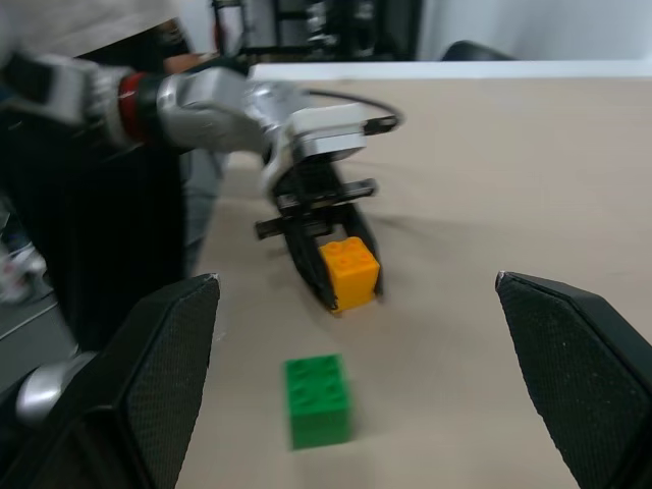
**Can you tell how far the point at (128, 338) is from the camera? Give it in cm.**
6.7 cm.

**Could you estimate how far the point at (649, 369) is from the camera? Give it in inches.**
2.4 in.

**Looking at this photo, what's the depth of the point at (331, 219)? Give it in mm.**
311 mm.

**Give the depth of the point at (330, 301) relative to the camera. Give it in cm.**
26.4 cm.

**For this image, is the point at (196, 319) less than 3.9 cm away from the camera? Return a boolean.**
False

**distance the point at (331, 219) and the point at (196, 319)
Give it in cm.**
23.2 cm.

